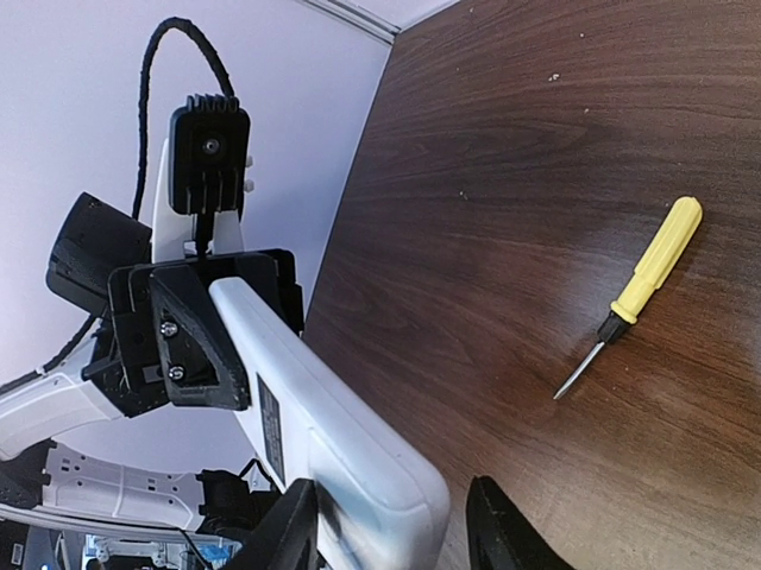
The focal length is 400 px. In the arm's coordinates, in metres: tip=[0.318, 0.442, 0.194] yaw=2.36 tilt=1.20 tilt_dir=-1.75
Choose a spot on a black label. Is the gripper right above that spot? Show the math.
Black label: pixel (270, 406)
Going straight down, the gripper lands at: (393, 498)
Error right in the image ≈ -0.024 m
Error up in the image ≈ 0.024 m
Image right, in the arm's axes = (cos(yaw), sin(yaw)) = (cos(2.36), sin(2.36)) = (-0.710, 0.704)
Image up, in the arm's axes = (-sin(yaw), cos(yaw)) = (-0.704, -0.710)
Move = error right · image right + error up · image up = -0.024 · (-0.710, 0.704) + 0.024 · (-0.704, -0.710) = (0.000, -0.034) m
Goal = tip + move = (0.318, 0.442) + (0.000, -0.034) = (0.318, 0.408) m
Distance to move = √(0.000² + (-0.034)²) = 0.034 m
Lined up (within 0.02 m)? 0.034 ≥ 0.02, so no
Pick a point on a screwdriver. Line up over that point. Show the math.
Screwdriver: pixel (670, 242)
Going straight down, the gripper lands at: (393, 498)
Error right in the image ≈ 0.046 m
Error up in the image ≈ 0.109 m
Image right, in the arm's axes = (cos(yaw), sin(yaw)) = (cos(2.36), sin(2.36)) = (-0.710, 0.704)
Image up, in the arm's axes = (-sin(yaw), cos(yaw)) = (-0.704, -0.710)
Move = error right · image right + error up · image up = 0.046 · (-0.710, 0.704) + 0.109 · (-0.704, -0.710) = (-0.109, -0.045) m
Goal = tip + move = (0.318, 0.442) + (-0.109, -0.045) = (0.209, 0.397) m
Distance to move = √((-0.109)² + (-0.045)²) = 0.118 m
Already lined up (within 0.02 m)? 0.118 ≥ 0.02, so no
